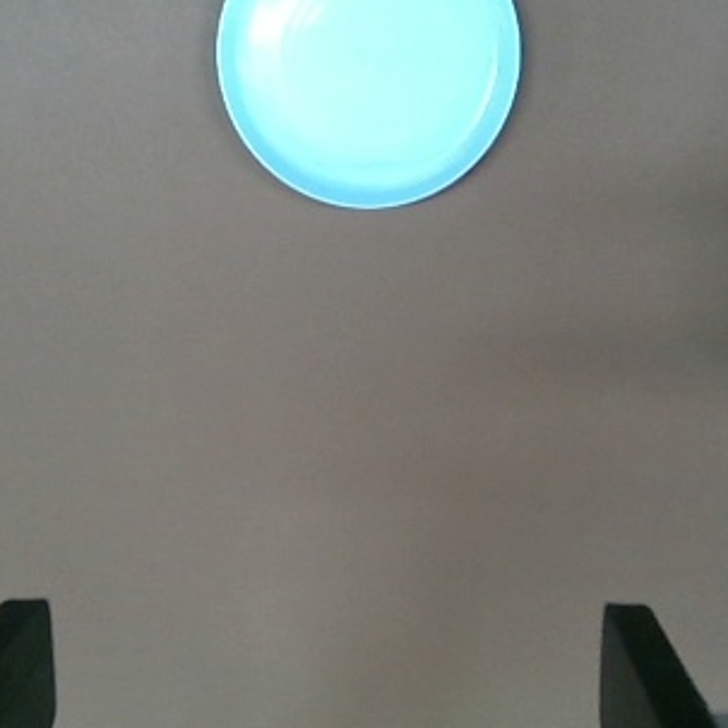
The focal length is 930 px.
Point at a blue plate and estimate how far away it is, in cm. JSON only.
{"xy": [368, 39], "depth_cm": 57.4}
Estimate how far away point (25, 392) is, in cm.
64.4
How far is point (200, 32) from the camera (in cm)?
58.3
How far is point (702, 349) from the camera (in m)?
0.620
